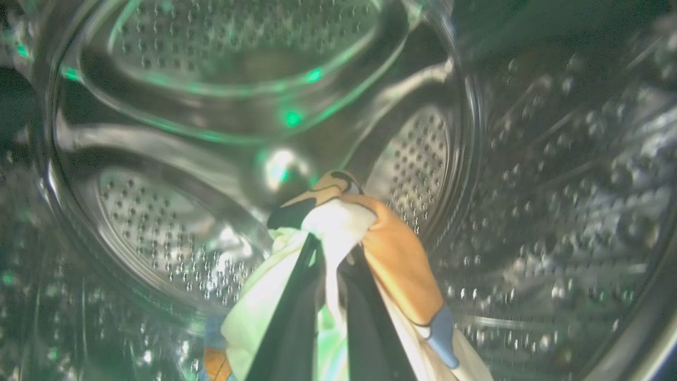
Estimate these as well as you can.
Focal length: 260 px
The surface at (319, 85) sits 276mm from the camera.
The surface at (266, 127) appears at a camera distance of 282mm.
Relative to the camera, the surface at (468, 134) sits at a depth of 321mm.
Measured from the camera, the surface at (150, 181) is 285mm away.
